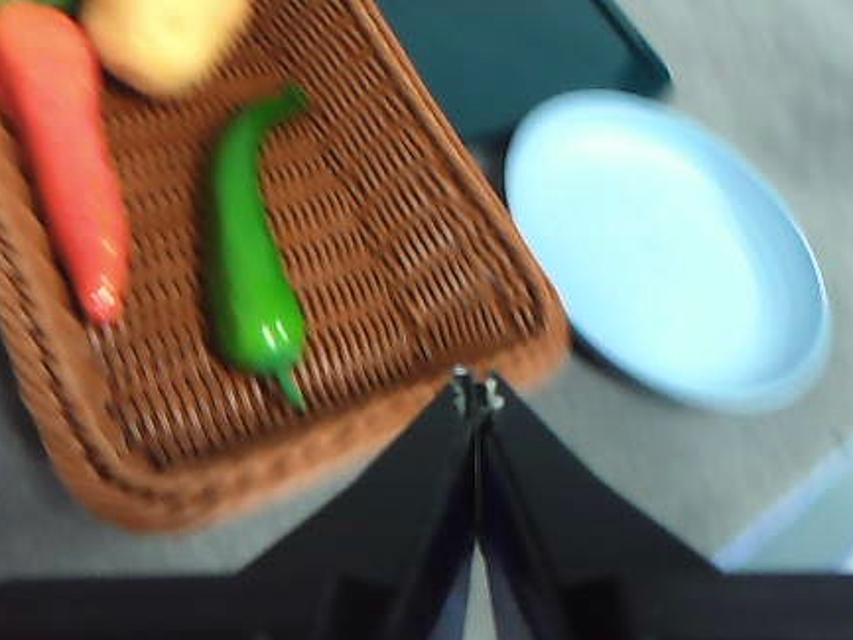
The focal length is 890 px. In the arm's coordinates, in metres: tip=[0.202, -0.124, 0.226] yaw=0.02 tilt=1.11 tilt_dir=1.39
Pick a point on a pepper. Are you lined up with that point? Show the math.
Pepper: at (253, 264)
Where the gripper would land if lowered vertically: below the picture
Gap right in the picture ≈ -0.024 m
Gap up in the picture ≈ 0.143 m
Picture right, in the arm's axes = (cos(yaw), sin(yaw)) = (cos(0.02), sin(0.02)) = (1.000, 0.020)
Picture up, in the arm's axes = (-sin(yaw), cos(yaw)) = (-0.020, 1.000)
Move = gap right · picture right + gap up · picture up = -0.024 · (1.000, 0.020) + 0.143 · (-0.020, 1.000) = (-0.027, 0.143) m
Goal = tip + move = (0.202, -0.124) + (-0.027, 0.143) = (0.175, 0.019) m
Distance to move = √((-0.027)² + 0.143²) = 0.146 m
Lined up (within 0.02 m)? 0.146 ≥ 0.02, so no
